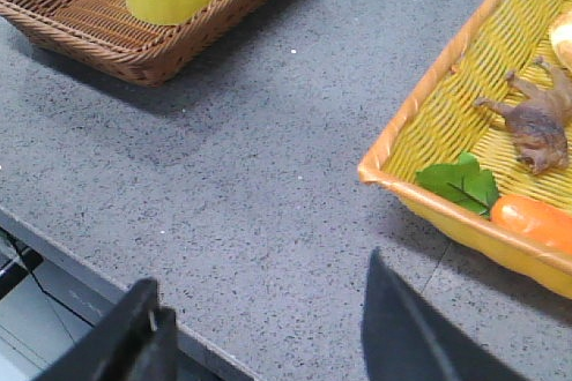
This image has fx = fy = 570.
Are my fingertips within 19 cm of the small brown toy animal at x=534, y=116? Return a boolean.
False

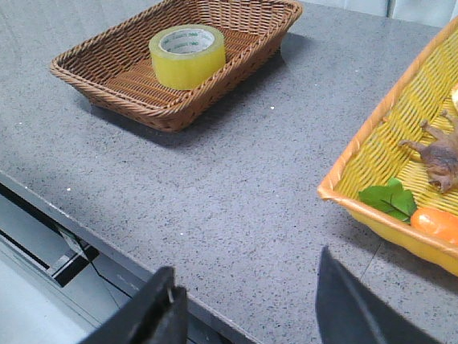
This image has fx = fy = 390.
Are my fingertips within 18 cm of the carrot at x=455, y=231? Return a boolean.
False

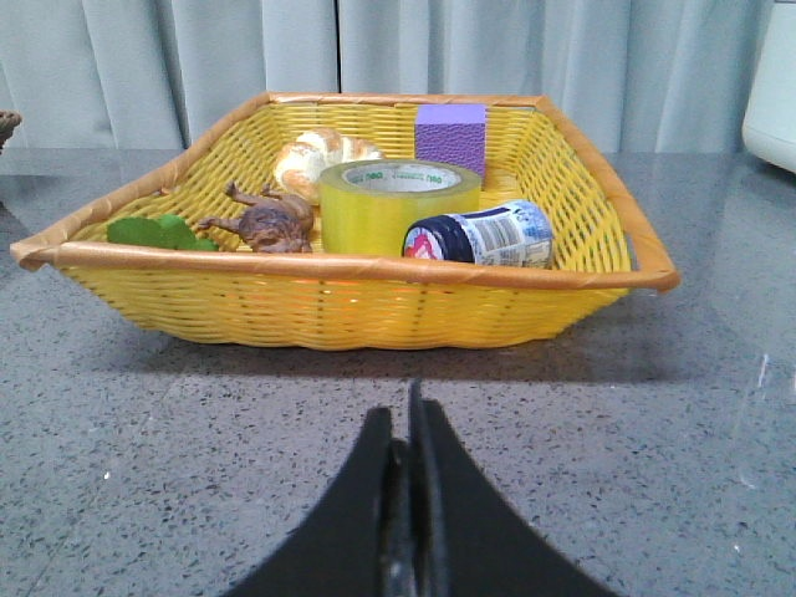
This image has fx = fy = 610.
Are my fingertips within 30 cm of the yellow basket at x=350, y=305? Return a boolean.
True

